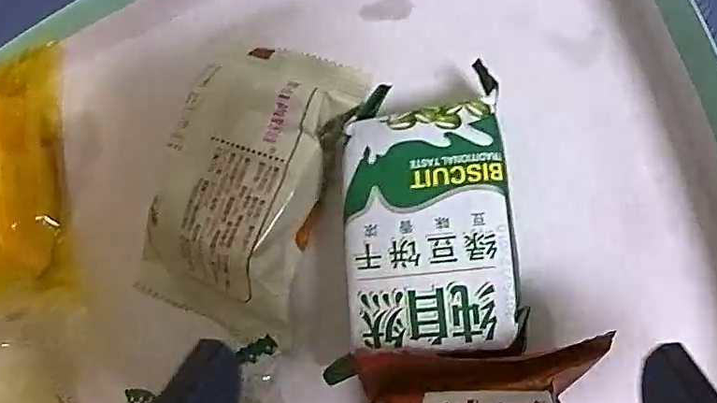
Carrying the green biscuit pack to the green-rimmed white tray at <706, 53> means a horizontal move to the right in the frame.
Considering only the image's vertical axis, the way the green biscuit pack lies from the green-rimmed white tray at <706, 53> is down.
